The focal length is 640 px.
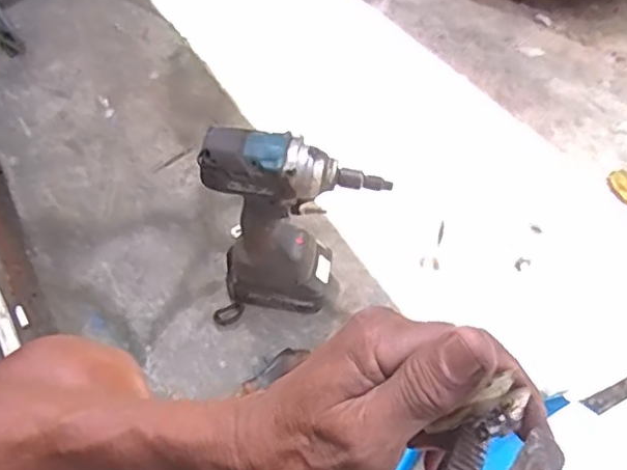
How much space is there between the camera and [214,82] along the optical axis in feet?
3.178

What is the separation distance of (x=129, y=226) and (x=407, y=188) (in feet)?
1.214

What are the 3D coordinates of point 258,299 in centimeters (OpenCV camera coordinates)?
(-6.4, 7.4, 74.0)

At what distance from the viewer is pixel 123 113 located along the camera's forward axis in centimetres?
95.0

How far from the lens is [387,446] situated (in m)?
0.245

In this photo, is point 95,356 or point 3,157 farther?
point 3,157

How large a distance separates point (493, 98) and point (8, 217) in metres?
0.712

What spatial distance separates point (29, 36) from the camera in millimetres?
1011

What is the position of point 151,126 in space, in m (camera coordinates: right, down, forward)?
(-0.241, -0.162, 0.939)

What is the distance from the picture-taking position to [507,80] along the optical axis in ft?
3.230

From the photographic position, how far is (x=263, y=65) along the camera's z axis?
1094 millimetres

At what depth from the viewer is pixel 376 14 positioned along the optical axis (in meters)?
1.080

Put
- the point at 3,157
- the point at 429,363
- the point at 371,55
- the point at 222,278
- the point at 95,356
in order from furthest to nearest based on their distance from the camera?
the point at 371,55 > the point at 3,157 > the point at 222,278 > the point at 95,356 > the point at 429,363

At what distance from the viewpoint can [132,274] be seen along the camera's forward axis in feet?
2.577

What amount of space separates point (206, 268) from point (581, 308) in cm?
44.3

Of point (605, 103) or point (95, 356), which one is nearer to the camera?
point (95, 356)

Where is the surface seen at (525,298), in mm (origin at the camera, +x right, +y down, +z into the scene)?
(248, 73, 763)

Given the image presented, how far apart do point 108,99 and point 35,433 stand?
74.2 centimetres

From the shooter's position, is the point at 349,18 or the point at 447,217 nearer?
the point at 447,217

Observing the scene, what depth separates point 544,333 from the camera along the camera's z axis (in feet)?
2.440

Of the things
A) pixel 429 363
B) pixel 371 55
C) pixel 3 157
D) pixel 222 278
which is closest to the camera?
pixel 429 363

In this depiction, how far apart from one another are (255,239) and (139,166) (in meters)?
0.296

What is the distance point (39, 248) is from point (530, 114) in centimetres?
70.7
